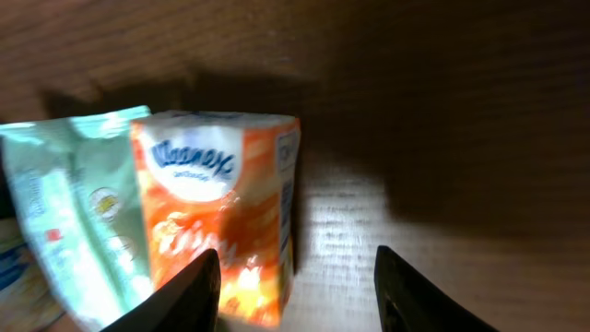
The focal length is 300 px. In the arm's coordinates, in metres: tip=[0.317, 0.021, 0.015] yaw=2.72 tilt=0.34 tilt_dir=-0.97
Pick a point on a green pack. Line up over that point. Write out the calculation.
Green pack: at (66, 155)
Going straight down, the gripper lands at: (313, 232)
Gap right in the image ≈ -0.094 m
Gap up in the image ≈ 0.031 m
Image right, in the arm's axes = (cos(yaw), sin(yaw)) = (cos(2.72), sin(2.72)) = (-0.912, 0.409)
Image up, in the arm's axes = (-sin(yaw), cos(yaw)) = (-0.409, -0.912)
Move = gap right × image right + gap up × image up = -0.094 × (-0.912, 0.409) + 0.031 × (-0.409, -0.912) = (0.073, -0.067) m
Target = tip + move = (0.317, 0.021) + (0.073, -0.067) = (0.390, -0.046) m
Length of the move = √(0.073² + (-0.067)²) = 0.099 m
Lined up to begin with (within 0.02 m)? 0.099 ≥ 0.02, so no
